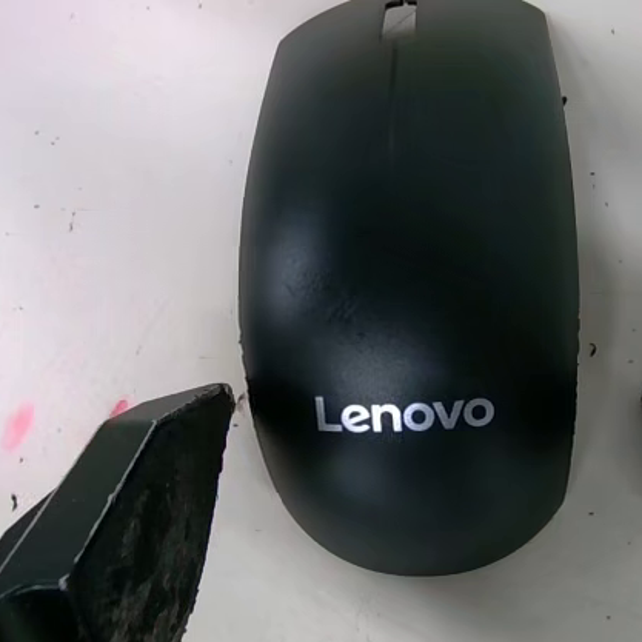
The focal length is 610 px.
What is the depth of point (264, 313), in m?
0.099
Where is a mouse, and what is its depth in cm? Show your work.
Location: (408, 253)
Edge pixels: (239, 287), (578, 287)
Apparent size = 578 - 239 = 339 px
True size ≈ 5.6 cm
Depth = focal length · true size / apparent size = 610 · 5.6 / 339 = 10.1 cm
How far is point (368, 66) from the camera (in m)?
0.105
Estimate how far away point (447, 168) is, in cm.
9.6
